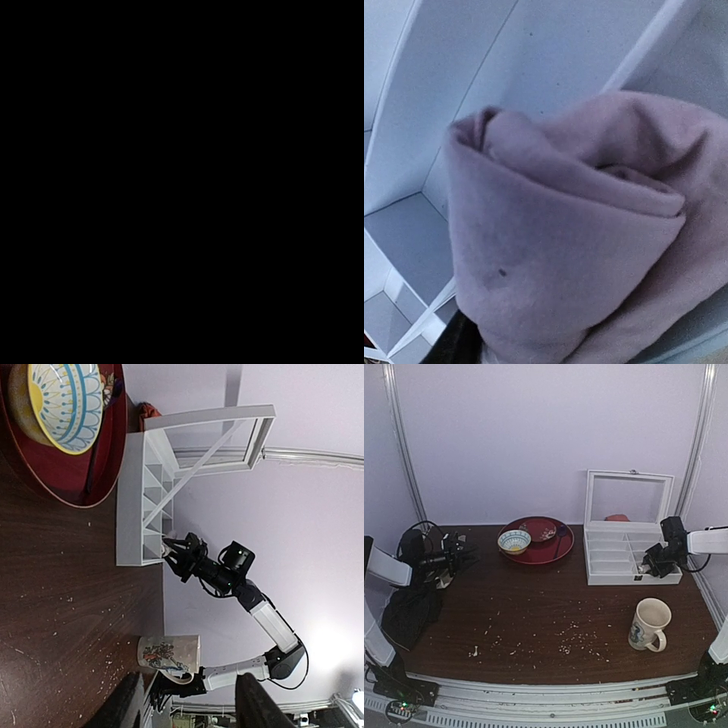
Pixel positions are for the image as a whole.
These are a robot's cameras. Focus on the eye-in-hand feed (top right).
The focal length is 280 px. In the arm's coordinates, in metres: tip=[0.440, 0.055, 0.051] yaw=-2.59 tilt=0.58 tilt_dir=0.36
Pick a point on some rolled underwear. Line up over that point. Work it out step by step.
Rolled underwear: pixel (571, 234)
Where the gripper would land: (555, 265)
Offset right in the picture ≈ 0.022 m
Offset up in the picture ≈ 0.049 m
Picture right, in the arm's axes = (cos(yaw), sin(yaw)) = (cos(-2.59), sin(-2.59)) = (-0.852, -0.524)
Picture up, in the arm's axes = (-sin(yaw), cos(yaw)) = (0.524, -0.852)
Move = offset right · picture right + offset up · picture up = 0.022 · (-0.852, -0.524) + 0.049 · (0.524, -0.852) = (0.007, -0.053) m
New position = tip + move = (0.440, 0.055) + (0.007, -0.053) = (0.447, 0.002) m
Distance to move = √(0.007² + (-0.053)²) = 0.053 m
Lined up before moving (within 0.02 m)? 0.053 ≥ 0.02, so no
